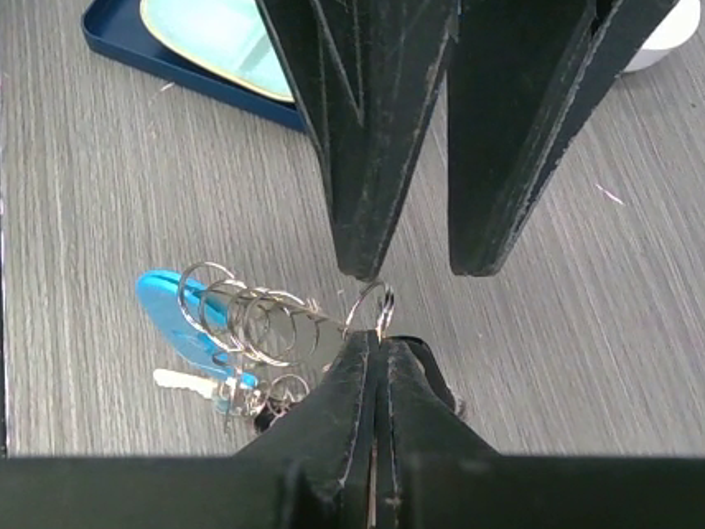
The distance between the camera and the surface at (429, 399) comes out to 102mm.
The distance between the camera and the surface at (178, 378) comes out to 334mm.
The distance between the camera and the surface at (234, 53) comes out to 404mm.
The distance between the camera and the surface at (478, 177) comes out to 152mm.
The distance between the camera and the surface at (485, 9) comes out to 147mm.
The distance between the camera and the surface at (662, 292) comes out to 406mm.
